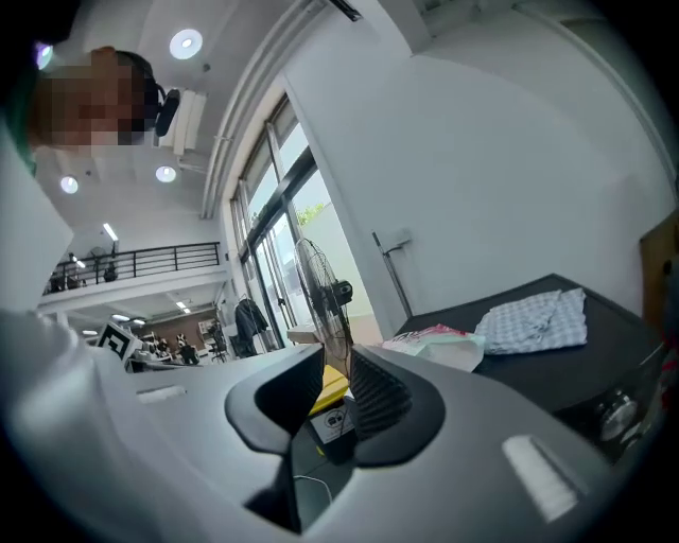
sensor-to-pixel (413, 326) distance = 2ft.
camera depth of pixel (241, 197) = 11ft.
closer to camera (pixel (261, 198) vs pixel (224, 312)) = Pixel (261, 198).
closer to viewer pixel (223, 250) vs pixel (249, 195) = Pixel (249, 195).
